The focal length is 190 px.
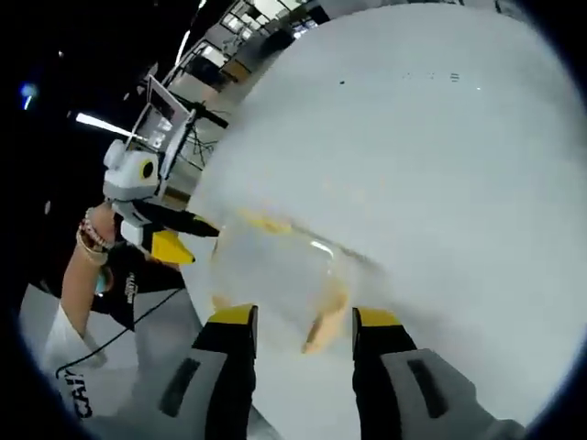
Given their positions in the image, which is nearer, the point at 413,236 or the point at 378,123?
the point at 413,236

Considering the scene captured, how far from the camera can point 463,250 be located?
130mm

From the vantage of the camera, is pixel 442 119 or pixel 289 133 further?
pixel 289 133

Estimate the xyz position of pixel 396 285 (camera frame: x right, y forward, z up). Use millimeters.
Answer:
(92, 163, -60)

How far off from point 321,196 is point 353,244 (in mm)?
81

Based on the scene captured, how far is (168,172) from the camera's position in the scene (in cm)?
54.2

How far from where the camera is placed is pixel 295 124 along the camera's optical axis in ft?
1.132

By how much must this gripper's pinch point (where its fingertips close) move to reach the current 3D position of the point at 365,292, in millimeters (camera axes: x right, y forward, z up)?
(55, 53, -15)

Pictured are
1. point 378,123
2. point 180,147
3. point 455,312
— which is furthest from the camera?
point 180,147

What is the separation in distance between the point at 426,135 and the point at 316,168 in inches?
6.27

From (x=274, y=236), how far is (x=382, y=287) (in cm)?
17.2

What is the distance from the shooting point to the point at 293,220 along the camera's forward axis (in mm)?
273

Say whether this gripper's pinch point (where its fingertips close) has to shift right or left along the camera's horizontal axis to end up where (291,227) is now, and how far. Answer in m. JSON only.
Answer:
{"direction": "left", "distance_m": 0.024}

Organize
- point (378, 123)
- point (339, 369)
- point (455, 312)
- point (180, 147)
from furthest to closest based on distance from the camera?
point (180, 147) → point (378, 123) → point (339, 369) → point (455, 312)

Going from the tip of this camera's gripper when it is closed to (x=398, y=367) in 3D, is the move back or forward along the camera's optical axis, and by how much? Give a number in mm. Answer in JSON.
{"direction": "back", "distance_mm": 80}

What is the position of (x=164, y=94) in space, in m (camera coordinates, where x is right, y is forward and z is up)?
(-0.505, 0.470, 0.478)

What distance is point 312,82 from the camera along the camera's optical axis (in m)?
0.368

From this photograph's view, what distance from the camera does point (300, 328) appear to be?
0.212 meters

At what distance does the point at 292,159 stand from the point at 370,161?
141 millimetres

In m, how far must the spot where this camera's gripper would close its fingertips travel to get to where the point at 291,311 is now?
0.118

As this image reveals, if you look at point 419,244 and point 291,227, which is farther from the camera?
point 291,227

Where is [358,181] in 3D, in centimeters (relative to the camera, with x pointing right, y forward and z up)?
(7.0, 22.4, 5.0)

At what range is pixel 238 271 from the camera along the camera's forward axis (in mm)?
318

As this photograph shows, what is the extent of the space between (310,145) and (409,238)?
212mm

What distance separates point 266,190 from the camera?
33.4cm

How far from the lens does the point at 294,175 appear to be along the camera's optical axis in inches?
11.76

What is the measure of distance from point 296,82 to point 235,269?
47.3 cm
